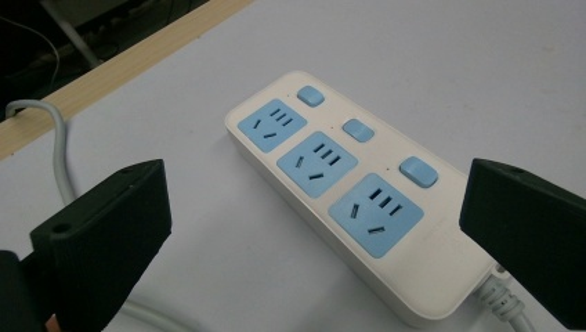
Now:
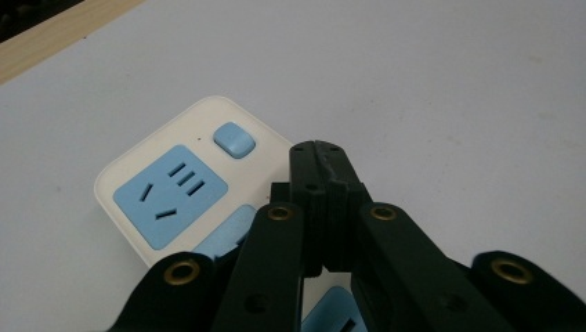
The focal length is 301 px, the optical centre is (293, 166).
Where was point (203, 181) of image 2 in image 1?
[292, 118]
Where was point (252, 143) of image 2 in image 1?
[322, 98]
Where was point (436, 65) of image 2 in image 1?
[461, 54]
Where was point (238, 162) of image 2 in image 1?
[313, 109]
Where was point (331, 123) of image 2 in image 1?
[375, 93]
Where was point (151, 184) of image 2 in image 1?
[259, 120]
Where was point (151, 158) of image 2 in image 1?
[258, 106]
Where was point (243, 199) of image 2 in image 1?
[317, 128]
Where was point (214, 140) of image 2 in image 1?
[298, 96]
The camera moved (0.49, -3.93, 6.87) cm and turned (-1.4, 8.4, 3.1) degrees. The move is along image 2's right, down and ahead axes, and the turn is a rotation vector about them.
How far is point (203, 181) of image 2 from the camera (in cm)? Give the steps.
Match in image 1: (292, 118)
Lens distortion: small
With the camera's turn undone = (292, 118) rotated by (1.4, -8.4, -3.1) degrees = (245, 111)
Shift in y = 111 - 181 = -70 px
Pixels from centre = 111 - 166 = -55 px
Depth = (focal length × move down - pixels from centre × move ahead) / shift = (301 × (-3.93) - (-55) × 6.87) / (-70) = (-1182.93 - (-377.85)) / (-70) = -805.08 / (-70) = 11.5 cm
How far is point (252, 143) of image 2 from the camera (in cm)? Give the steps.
Match in image 1: (322, 98)
Lens distortion: small
With the camera's turn undone = (322, 98) rotated by (1.4, -8.4, -3.1) degrees = (274, 90)
Shift in y = 90 - 143 = -53 px
Pixels from centre = 90 - 166 = -76 px
Depth = (focal length × move down - pixels from centre × move ahead) / shift = (301 × (-3.93) - (-76) × 6.87) / (-53) = (-1182.93 - (-522.12)) / (-53) = -660.81 / (-53) = 12.5 cm
